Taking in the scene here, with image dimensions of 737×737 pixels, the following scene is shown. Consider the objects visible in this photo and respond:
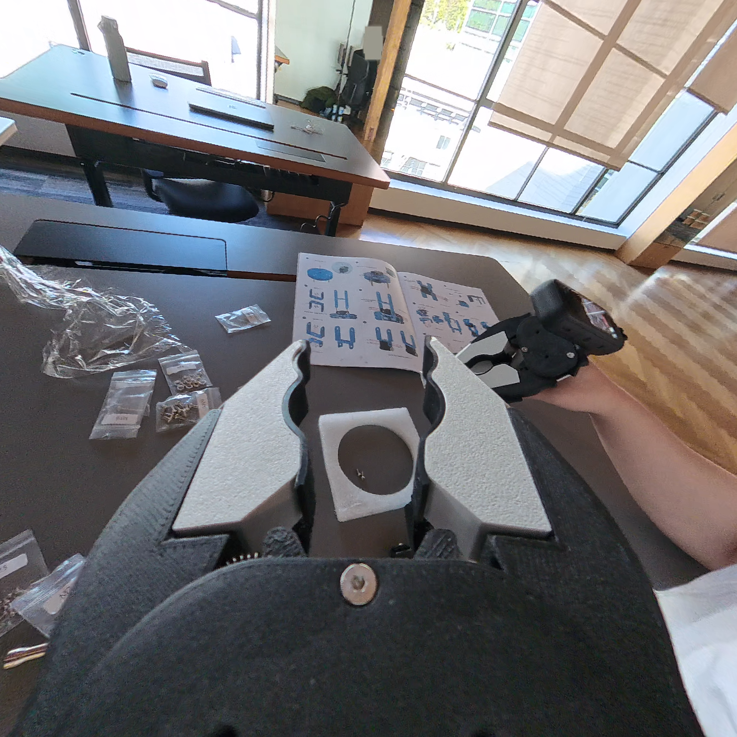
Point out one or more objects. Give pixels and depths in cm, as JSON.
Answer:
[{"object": "open instruction booklet", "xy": [359, 311], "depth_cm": 51.8}, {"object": "white foam square", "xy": [372, 502], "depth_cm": 31.4}]

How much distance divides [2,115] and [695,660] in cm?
376.8

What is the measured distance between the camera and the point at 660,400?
8.706 feet

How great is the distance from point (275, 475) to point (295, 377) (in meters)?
0.040

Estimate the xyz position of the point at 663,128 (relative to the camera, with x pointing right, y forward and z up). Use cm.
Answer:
(388.4, 407.7, 316.5)

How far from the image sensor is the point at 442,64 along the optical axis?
114.38 inches

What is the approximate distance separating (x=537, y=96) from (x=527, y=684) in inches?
181.31

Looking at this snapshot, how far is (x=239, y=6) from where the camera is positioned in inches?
90.61

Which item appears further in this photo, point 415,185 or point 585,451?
point 415,185

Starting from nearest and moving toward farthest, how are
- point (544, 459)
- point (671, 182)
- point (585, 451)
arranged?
point (544, 459) → point (585, 451) → point (671, 182)

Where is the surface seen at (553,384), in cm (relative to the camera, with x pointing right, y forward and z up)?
(18.9, 31.7, -1.7)

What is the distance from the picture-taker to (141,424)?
310mm

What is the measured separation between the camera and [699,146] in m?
4.290

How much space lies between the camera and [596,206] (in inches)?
190.70

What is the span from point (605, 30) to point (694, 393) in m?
3.520

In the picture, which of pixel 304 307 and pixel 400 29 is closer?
pixel 304 307

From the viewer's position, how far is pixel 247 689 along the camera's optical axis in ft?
0.132

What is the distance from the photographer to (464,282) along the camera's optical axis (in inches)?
28.28
